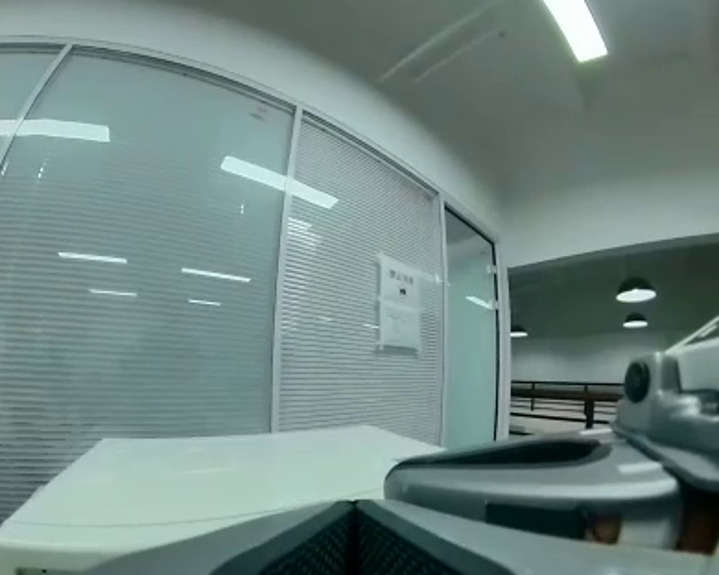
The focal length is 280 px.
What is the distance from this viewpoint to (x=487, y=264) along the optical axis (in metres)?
2.26

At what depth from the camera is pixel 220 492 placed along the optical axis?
153 mm

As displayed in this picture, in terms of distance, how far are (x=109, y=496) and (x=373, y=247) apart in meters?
1.32

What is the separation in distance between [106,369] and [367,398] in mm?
989

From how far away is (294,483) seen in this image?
0.18m

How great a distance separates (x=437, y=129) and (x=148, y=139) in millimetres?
2008

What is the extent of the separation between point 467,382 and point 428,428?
1.738 feet

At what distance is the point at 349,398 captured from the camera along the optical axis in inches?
42.70

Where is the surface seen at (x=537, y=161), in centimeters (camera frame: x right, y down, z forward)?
(162.0, -123.2, 235.5)

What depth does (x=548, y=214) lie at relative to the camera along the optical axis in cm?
216.9

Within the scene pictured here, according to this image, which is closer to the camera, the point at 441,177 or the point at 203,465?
the point at 203,465

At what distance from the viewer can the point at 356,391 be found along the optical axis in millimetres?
1116

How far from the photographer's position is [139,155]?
0.80 metres

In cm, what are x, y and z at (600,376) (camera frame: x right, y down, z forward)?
(317.7, 98.3, 288.5)

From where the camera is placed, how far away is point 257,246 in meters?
0.99

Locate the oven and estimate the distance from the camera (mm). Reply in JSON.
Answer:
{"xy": [170, 478], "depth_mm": 166}

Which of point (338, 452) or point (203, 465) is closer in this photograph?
point (203, 465)

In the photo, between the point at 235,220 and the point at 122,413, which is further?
the point at 235,220
